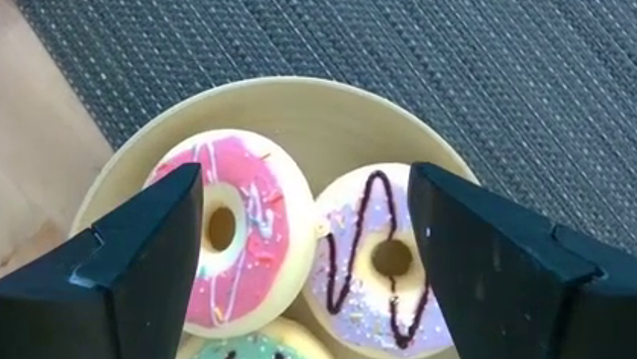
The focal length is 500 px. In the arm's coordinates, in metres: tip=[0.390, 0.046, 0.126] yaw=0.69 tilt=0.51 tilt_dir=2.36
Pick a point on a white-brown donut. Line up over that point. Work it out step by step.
White-brown donut: pixel (379, 260)
Where the gripper would land: (309, 188)
Error right in the picture ≈ 0.030 m
Error up in the picture ≈ -0.031 m
Picture right, in the arm's axes = (cos(yaw), sin(yaw)) = (cos(0.69), sin(0.69)) = (0.771, 0.637)
Picture up, in the arm's axes = (-sin(yaw), cos(yaw)) = (-0.637, 0.771)
Move = error right · picture right + error up · picture up = 0.030 · (0.771, 0.637) + (-0.031) · (-0.637, 0.771) = (0.043, -0.005) m
New position = tip + move = (0.390, 0.046) + (0.043, -0.005) = (0.433, 0.041) m
Distance to move = √(0.043² + (-0.005)²) = 0.043 m
Lined up already (within 0.02 m)? 0.043 ≥ 0.02, so no
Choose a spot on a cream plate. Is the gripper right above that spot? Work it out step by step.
Cream plate: pixel (288, 99)
Where the gripper would land: (309, 188)
Error right in the picture ≈ -0.009 m
Error up in the picture ≈ 0.040 m
Picture right, in the arm's axes = (cos(yaw), sin(yaw)) = (cos(0.69), sin(0.69)) = (0.771, 0.637)
Picture up, in the arm's axes = (-sin(yaw), cos(yaw)) = (-0.637, 0.771)
Move = error right · picture right + error up · picture up = -0.009 · (0.771, 0.637) + 0.040 · (-0.637, 0.771) = (-0.032, 0.025) m
New position = tip + move = (0.390, 0.046) + (-0.032, 0.025) = (0.358, 0.071) m
Distance to move = √((-0.032)² + 0.025²) = 0.041 m
Lined up (within 0.02 m)? 0.041 ≥ 0.02, so no
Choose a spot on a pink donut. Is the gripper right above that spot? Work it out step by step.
Pink donut: pixel (228, 221)
Where the gripper would land: (309, 188)
Error right in the picture ≈ -0.033 m
Error up in the picture ≈ -0.014 m
Picture right, in the arm's axes = (cos(yaw), sin(yaw)) = (cos(0.69), sin(0.69)) = (0.771, 0.637)
Picture up, in the arm's axes = (-sin(yaw), cos(yaw)) = (-0.637, 0.771)
Move = error right · picture right + error up · picture up = -0.033 · (0.771, 0.637) + (-0.014) · (-0.637, 0.771) = (-0.017, -0.032) m
New position = tip + move = (0.390, 0.046) + (-0.017, -0.032) = (0.373, 0.014) m
Distance to move = √((-0.017)² + (-0.032)²) = 0.036 m
Lined up (within 0.02 m)? 0.036 ≥ 0.02, so no
